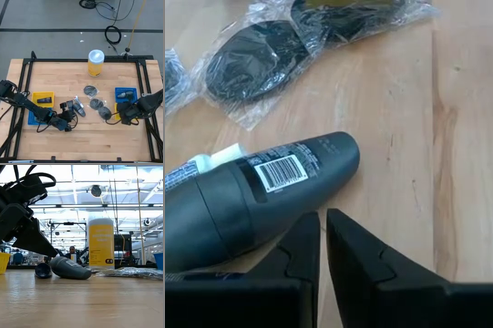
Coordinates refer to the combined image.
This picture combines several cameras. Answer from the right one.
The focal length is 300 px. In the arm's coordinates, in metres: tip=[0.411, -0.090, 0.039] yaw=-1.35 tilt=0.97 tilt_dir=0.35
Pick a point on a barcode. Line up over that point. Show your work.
Barcode: pixel (282, 172)
Going straight down, the gripper lands at: (329, 257)
Error right in the picture ≈ -0.017 m
Error up in the picture ≈ 0.033 m
Picture right, in the arm's axes = (cos(yaw), sin(yaw)) = (cos(-1.35), sin(-1.35)) = (0.219, -0.976)
Picture up, in the arm's axes = (-sin(yaw), cos(yaw)) = (0.976, 0.219)
Move = error right × picture right + error up × picture up = -0.017 × (0.219, -0.976) + 0.033 × (0.976, 0.219) = (0.028, 0.024) m
Goal = tip + move = (0.411, -0.090) + (0.028, 0.024) = (0.439, -0.066) m
Distance to move = √(0.028² + 0.024²) = 0.037 m
Lined up already (within 0.02 m)? 0.037 ≥ 0.02, so no
